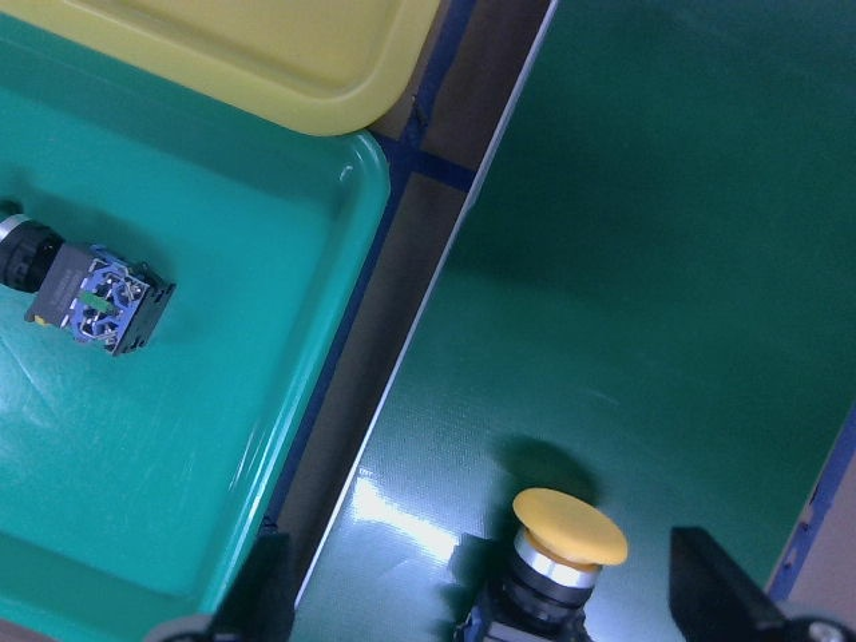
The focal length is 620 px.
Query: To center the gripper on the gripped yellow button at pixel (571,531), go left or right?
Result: I'm going with right.
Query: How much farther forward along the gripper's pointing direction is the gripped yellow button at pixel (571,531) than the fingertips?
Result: It's 38 millimeters.
